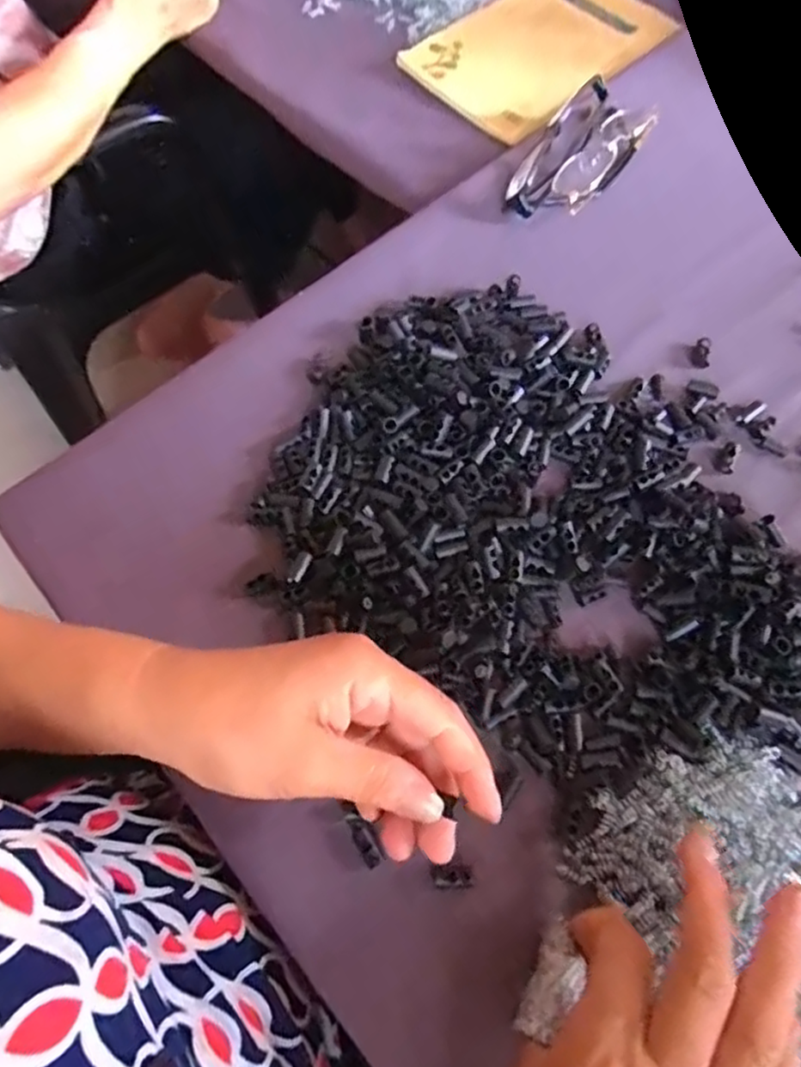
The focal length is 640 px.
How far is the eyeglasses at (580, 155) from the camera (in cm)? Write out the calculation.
Edges: (601, 77), (508, 210)
Actual size ≈ 11.6 cm
Size in the image = sqrt((601 - 508)^2 + (210 - 77)^2) = 162 px
Distance from the camera = focal length * actual size / size in the image = 640 * 11.6 / 162 = 45.8 cm
